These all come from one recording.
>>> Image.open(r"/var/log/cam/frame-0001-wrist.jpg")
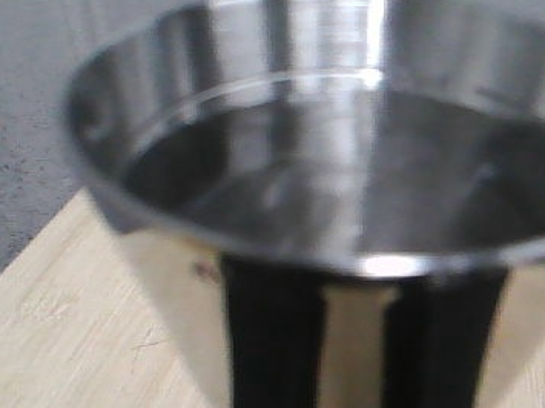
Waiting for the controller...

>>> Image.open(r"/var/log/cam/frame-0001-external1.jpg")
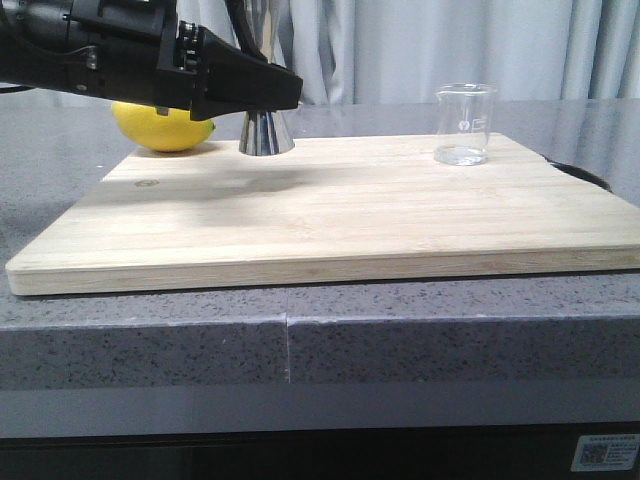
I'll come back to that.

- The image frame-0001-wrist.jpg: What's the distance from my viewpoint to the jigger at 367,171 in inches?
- 3.9 inches.
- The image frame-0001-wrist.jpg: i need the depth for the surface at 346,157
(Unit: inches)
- 3.9 inches.
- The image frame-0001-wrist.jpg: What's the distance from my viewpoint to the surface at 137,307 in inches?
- 10.8 inches.
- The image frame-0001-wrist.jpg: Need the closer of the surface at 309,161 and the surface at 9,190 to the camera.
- The surface at 309,161.
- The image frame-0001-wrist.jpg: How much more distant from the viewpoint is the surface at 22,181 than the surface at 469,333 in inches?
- 13.5 inches.
